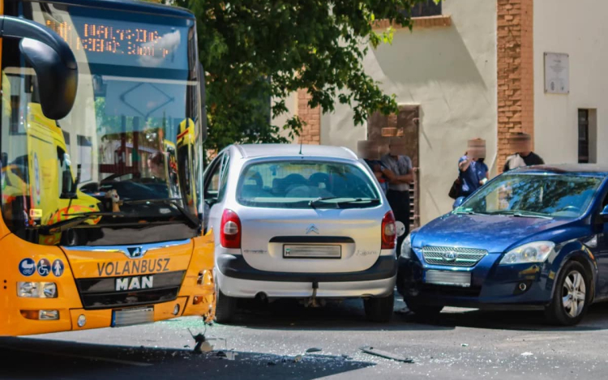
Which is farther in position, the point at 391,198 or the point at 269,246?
the point at 391,198

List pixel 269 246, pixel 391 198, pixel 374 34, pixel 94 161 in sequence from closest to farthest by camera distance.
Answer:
pixel 94 161
pixel 269 246
pixel 391 198
pixel 374 34

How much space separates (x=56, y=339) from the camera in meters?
9.92

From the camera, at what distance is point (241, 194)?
10469 millimetres

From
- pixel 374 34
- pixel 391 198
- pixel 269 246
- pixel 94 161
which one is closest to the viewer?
pixel 94 161

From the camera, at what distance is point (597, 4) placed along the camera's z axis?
68.6ft

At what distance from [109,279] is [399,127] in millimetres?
13568

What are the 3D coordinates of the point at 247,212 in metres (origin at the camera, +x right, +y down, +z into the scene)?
(-0.52, 0.21, 10.20)

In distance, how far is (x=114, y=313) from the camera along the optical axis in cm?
793

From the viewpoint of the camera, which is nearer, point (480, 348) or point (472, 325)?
point (480, 348)

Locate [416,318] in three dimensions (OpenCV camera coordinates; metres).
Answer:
(1.14, 1.30, 11.26)

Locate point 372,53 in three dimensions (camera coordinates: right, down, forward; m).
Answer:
(1.30, -2.61, 21.20)

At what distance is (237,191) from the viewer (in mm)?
10484

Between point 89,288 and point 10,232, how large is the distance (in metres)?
0.67

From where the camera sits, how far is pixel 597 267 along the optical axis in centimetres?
1079

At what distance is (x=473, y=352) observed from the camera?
8.96m

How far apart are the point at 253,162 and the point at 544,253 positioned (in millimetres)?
2881

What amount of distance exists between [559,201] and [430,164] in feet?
31.5

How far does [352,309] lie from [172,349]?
3.18 meters

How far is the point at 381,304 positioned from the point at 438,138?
33.9ft

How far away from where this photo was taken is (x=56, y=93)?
272 inches

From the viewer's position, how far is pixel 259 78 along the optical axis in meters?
15.8

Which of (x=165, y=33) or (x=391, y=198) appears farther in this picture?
(x=391, y=198)
